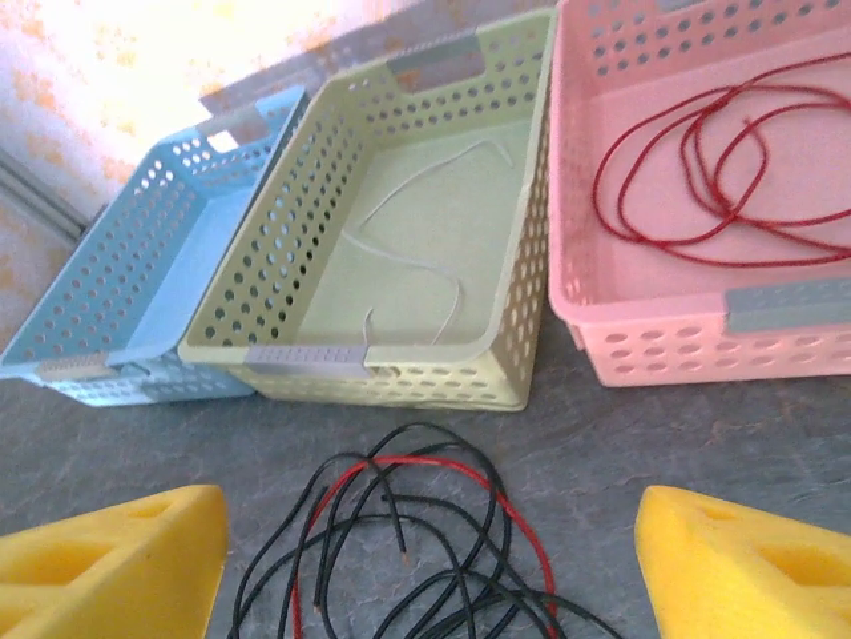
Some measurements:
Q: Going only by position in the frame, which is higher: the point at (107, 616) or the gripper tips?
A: the gripper tips
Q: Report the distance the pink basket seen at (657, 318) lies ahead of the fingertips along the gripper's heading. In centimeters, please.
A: 11
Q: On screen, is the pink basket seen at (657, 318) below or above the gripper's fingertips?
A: above
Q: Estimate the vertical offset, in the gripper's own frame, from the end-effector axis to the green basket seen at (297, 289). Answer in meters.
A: 0.09 down
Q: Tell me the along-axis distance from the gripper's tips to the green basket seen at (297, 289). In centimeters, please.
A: 31
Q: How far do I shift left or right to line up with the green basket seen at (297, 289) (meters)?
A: 0.11 to the left
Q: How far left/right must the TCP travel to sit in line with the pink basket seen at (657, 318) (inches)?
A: 3 to the right
